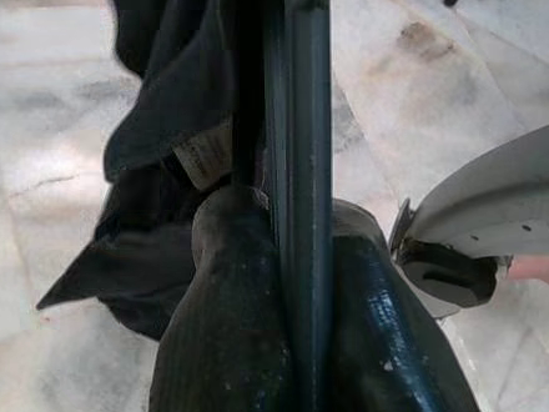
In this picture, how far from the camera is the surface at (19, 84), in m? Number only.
0.804
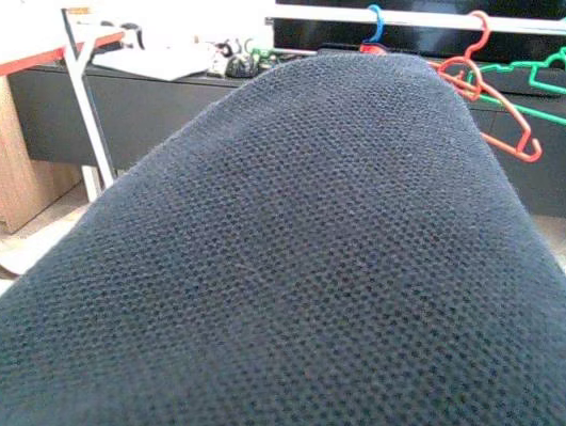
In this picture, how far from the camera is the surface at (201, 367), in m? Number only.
0.060
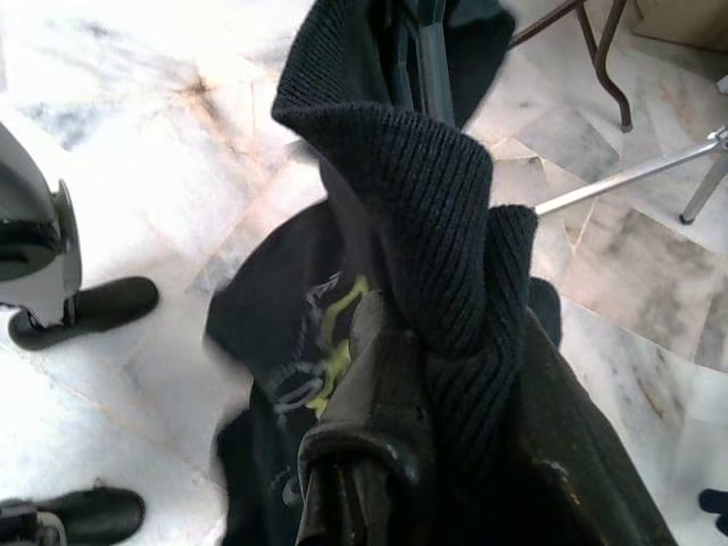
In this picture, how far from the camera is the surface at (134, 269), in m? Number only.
0.699
